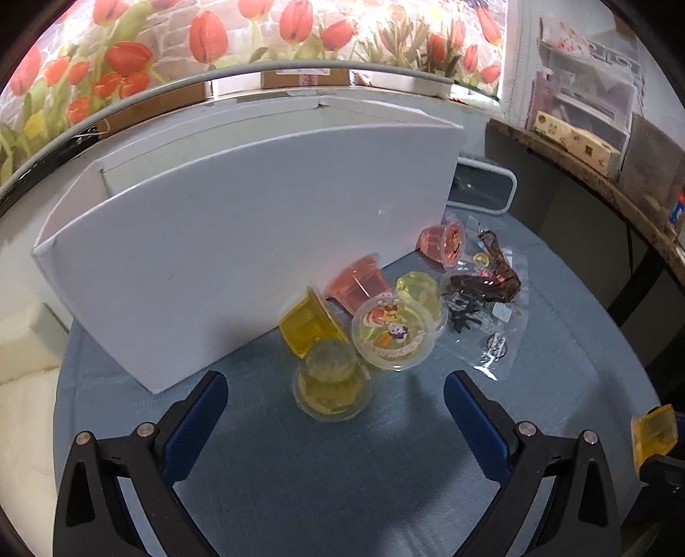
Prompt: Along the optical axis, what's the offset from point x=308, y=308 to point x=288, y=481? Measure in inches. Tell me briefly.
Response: Looks like -1.6 inches.

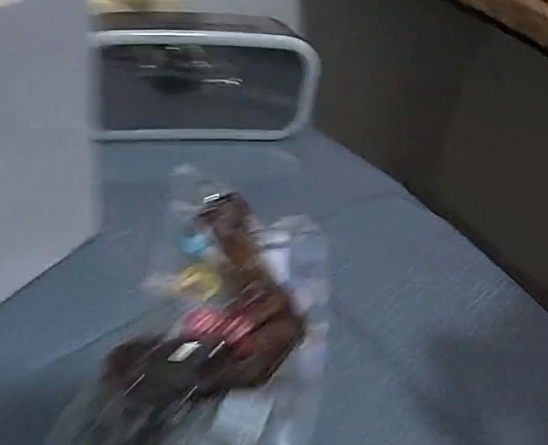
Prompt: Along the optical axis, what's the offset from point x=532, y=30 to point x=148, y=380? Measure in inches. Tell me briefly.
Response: Looks like -11.3 inches.

